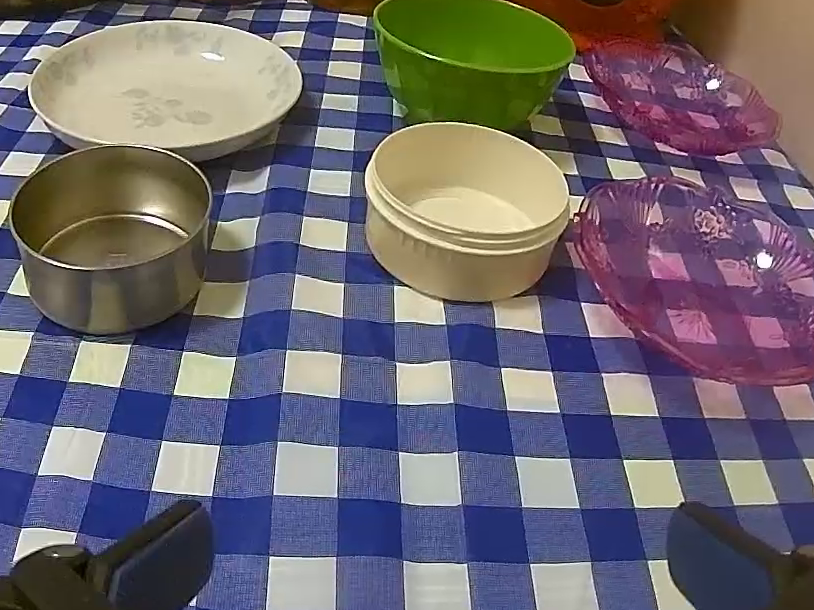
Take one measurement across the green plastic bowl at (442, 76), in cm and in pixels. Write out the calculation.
Real size ≈ 12.8 cm
Edges: (379, 51), (566, 68)
Apparent size = √((566 − 379)² + (68 − 51)²) = 188 px
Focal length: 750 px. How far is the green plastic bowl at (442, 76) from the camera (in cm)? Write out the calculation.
Distance from the camera = focal length × real size / apparent size = 750 × 12.8 / 188 = 51.1 cm
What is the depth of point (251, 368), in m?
0.360
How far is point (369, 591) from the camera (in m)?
0.284
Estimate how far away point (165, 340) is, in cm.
36.6
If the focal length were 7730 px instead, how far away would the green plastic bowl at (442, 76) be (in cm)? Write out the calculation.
Distance from the camera = focal length × real size / apparent size = 7730 × 12.8 / 188 = 526.3 cm
